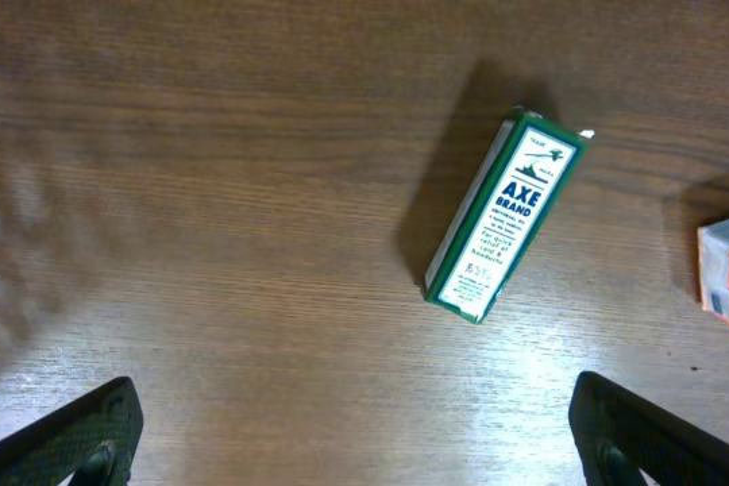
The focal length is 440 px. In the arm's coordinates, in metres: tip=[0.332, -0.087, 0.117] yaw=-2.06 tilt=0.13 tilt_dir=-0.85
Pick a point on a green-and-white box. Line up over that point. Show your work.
Green-and-white box: pixel (536, 150)
Going straight down, the gripper lands at: (345, 228)
Error right in the image ≈ 0.078 m
Error up in the image ≈ 0.041 m
Image right, in the arm's axes = (cos(yaw), sin(yaw)) = (cos(-2.06), sin(-2.06)) = (-0.470, -0.883)
Image up, in the arm's axes = (-sin(yaw), cos(yaw)) = (0.883, -0.470)
Move = error right · image right + error up · image up = 0.078 · (-0.470, -0.883) + 0.041 · (0.883, -0.470) = (0.000, -0.088) m
New position = tip + move = (0.332, -0.087) + (0.000, -0.088) = (0.332, -0.175) m
Distance to move = √(0.000² + (-0.088)²) = 0.088 m
Lined up already (within 0.02 m)? 0.088 ≥ 0.02, so no
